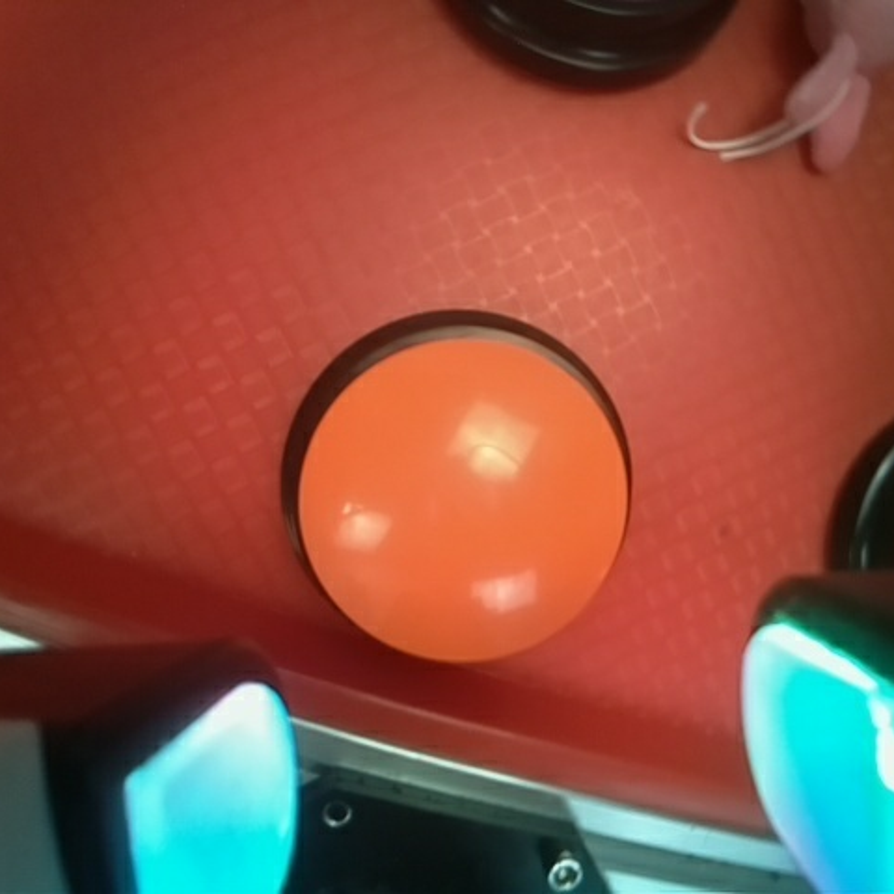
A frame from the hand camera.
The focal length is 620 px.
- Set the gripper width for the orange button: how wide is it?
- Just about 3.0 inches.
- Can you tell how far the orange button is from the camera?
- Its depth is about 5.1 inches.
